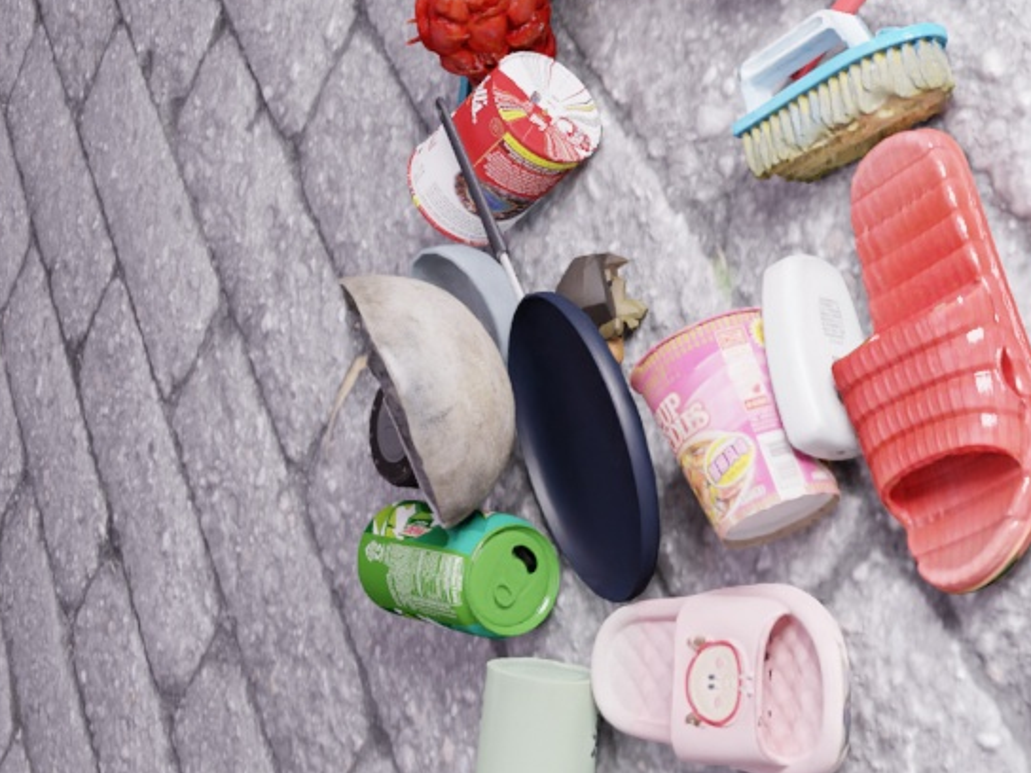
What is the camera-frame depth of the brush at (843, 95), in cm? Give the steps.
Edge pixels: (739, 143), (942, 26)
Physical span parallel to the image plane ≈ 12.7 cm
Span in pixels = √((942 - 739)² + (143 - 26)²) = 234 px
Focal length ≈ 1740 px
Distance from the camera = focal length × physical span / span in pixels = 1740 × 12.7 / 234 = 94.4 cm
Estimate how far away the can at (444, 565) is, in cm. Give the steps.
Edge pixels: (357, 555), (561, 584)
Physical span parallel to the image plane ≈ 14.1 cm
Span in pixels = √((561 - 357)² + (584 - 555)²) = 206 px
Distance from the camera = focal length × physical span / span in pixels = 1740 × 14.1 / 206 = 119.1 cm
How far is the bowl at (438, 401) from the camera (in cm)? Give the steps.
Edge pixels: (401, 275), (449, 528)
Physical span parallel to the image plane ≈ 16.8 cm
Span in pixels = √((449 - 401)² + (528 - 275)²) = 258 px
Distance from the camera = focal length × physical span / span in pixels = 1740 × 16.8 / 258 = 113.3 cm
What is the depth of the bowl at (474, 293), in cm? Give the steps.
Edge pixels: (412, 260), (508, 348)
Physical span parallel to the image plane ≈ 9.1 cm
Span in pixels = √((508 - 412)² + (348 - 260)²) = 130 px
Distance from the camera = focal length × physical span / span in pixels = 1740 × 9.1 / 130 = 121.8 cm
